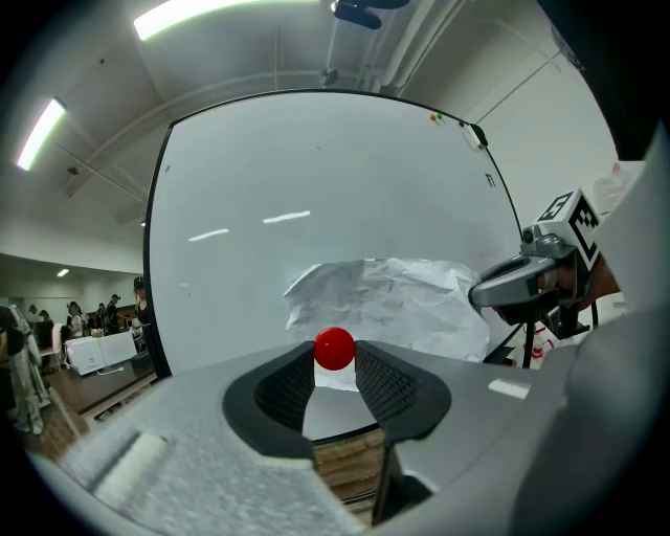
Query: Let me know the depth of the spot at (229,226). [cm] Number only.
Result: 25.6
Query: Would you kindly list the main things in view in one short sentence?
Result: In view are a whiteboard, a crumpled white sheet, a gripper, a red round object, a device with a marker cube, ceiling lights and some people.
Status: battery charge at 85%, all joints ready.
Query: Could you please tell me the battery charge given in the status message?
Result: The battery charge is 85%.
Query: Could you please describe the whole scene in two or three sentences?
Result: A fisheye view shows a gripper in front of a large whiteboard in an indoor room with bright ceiling lights. A crumpled white sheet is in front of the lower part of the board, and another hand-held device with a black-and-white marker cube is on the right. Several people and some tables can be seen in the background on the left.
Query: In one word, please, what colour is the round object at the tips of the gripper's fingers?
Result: Red
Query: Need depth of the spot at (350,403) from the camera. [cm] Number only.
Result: 25.9
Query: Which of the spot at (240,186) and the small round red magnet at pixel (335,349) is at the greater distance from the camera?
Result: spot at (240,186)
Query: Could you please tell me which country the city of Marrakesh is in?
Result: Morocco
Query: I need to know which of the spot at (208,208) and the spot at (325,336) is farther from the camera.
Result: spot at (208,208)
